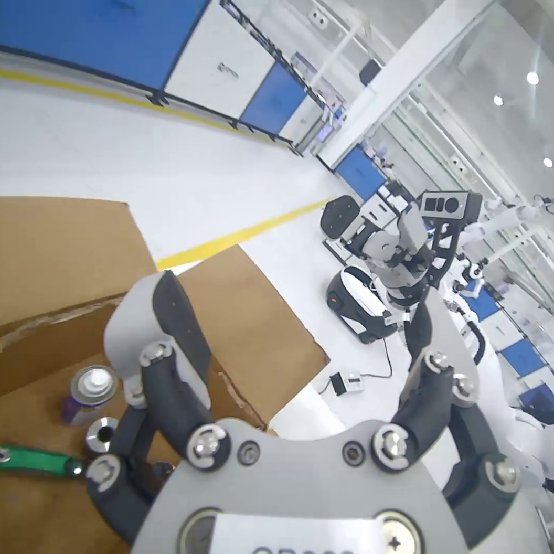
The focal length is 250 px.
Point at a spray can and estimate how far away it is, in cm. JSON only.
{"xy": [94, 385], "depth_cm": 25.5}
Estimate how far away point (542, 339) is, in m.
5.514
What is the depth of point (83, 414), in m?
0.273
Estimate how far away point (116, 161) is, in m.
1.506
